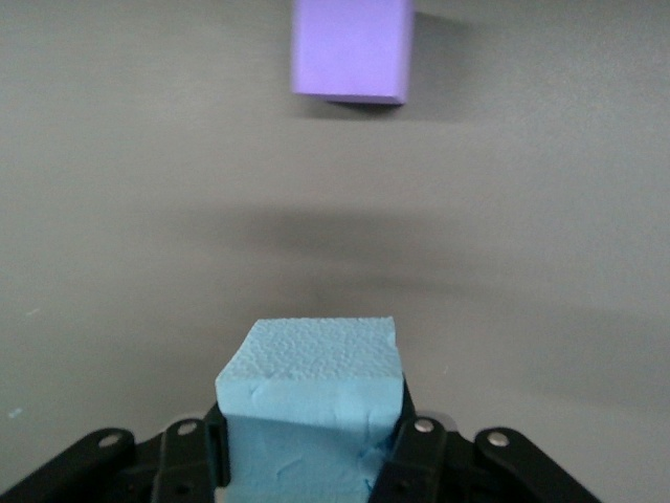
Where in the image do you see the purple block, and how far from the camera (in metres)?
350,49, 0.22 m
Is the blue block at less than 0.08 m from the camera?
no
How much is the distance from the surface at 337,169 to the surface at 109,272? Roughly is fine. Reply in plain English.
That's roughly 0.25 m.
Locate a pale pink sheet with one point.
I don't see the pale pink sheet anywhere in the frame.
